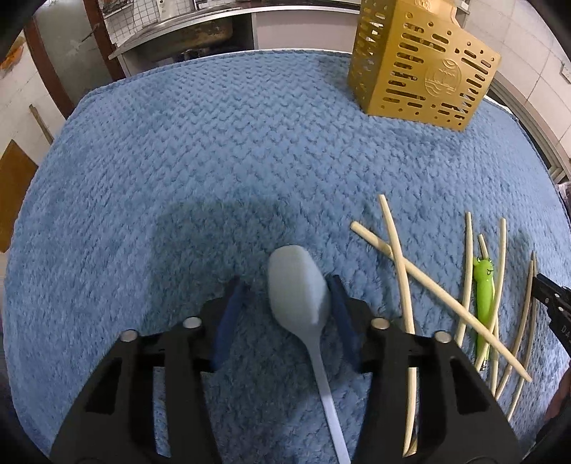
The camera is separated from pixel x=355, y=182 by fifteen centimetres.
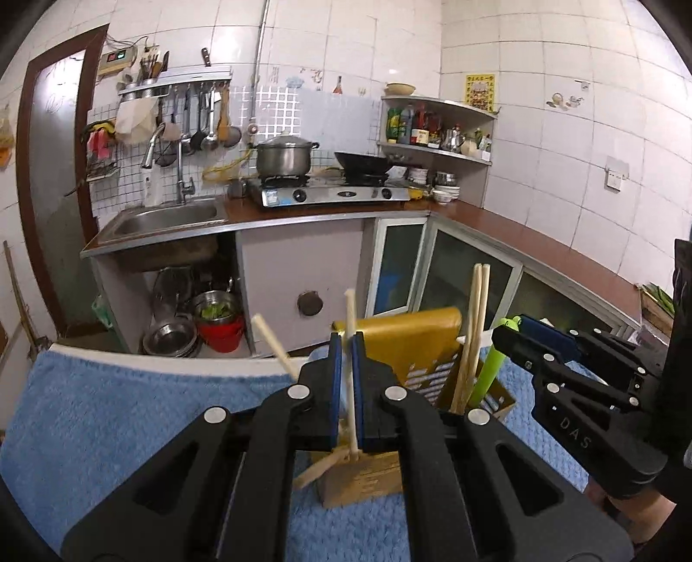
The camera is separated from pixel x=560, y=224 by one hundred nine centimetres.
